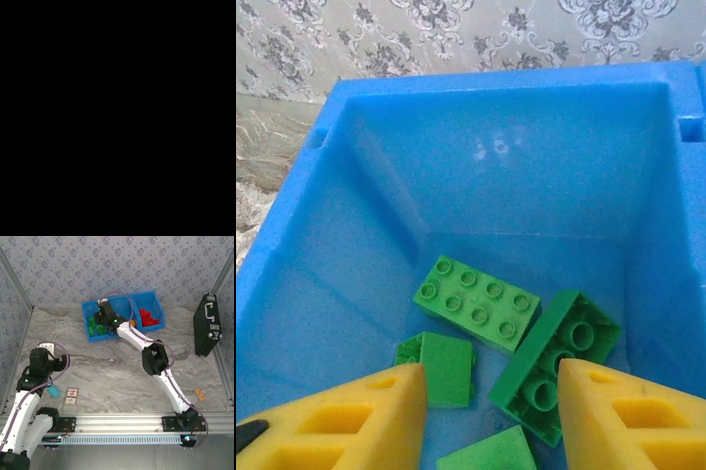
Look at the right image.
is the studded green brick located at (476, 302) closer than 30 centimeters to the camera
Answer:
yes
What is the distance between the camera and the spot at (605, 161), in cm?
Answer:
17.1 centimeters
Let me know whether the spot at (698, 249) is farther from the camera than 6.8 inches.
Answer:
no
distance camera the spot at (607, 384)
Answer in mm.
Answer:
75 millimeters
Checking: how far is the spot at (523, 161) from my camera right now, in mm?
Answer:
183 millimeters
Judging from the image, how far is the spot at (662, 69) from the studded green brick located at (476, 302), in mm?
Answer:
132 millimeters
